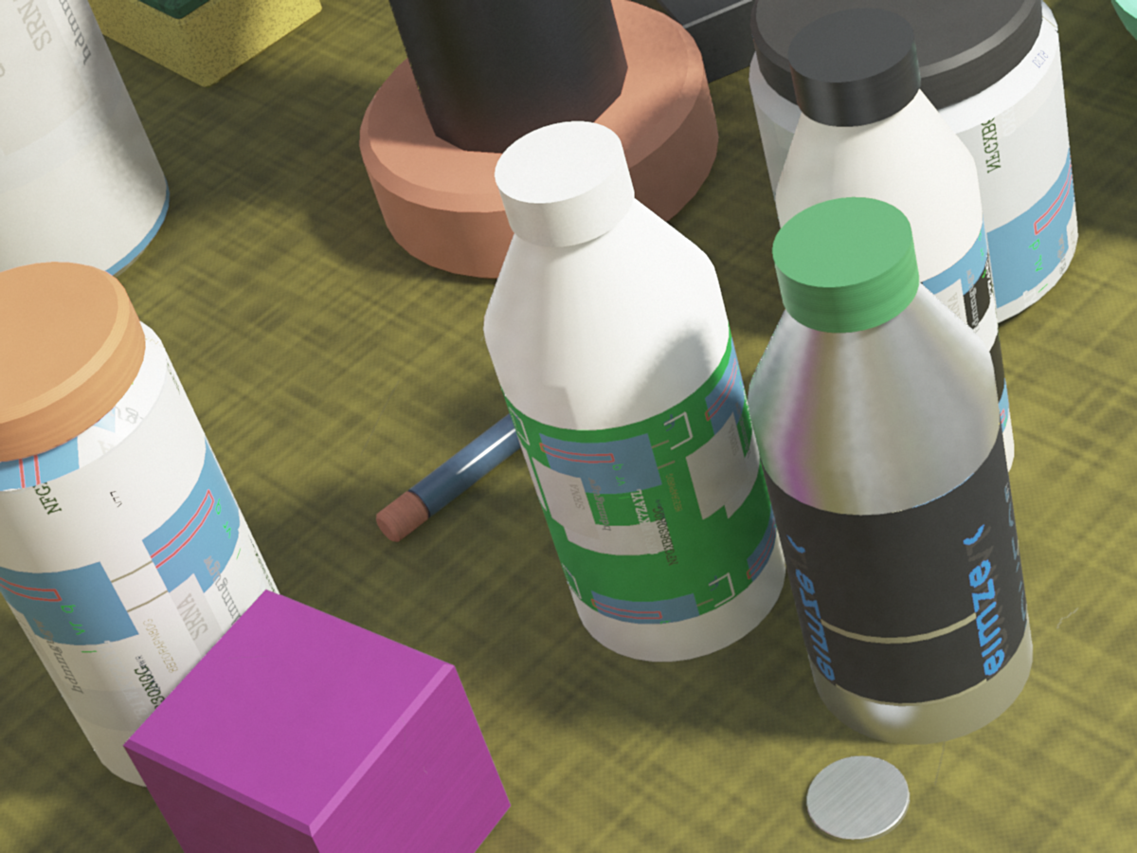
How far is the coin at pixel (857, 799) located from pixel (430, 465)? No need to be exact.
18 cm

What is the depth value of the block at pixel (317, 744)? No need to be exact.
52 cm

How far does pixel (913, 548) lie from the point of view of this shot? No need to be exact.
51 cm

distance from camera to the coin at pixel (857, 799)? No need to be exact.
54 cm

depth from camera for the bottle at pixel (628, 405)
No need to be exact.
53 cm

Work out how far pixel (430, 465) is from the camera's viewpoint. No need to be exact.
67 cm

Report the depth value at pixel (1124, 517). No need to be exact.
59 cm

